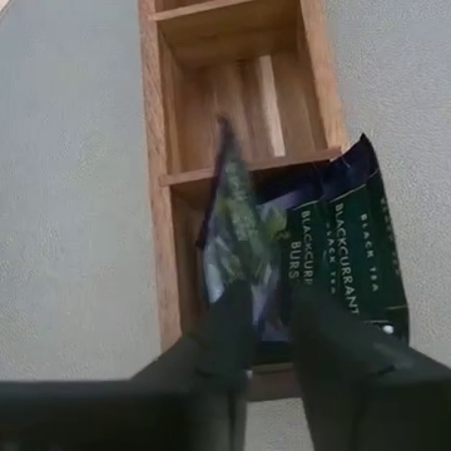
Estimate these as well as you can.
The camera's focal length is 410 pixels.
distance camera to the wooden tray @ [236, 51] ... 20.1cm
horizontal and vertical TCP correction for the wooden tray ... left by 1.0cm, then up by 6.7cm
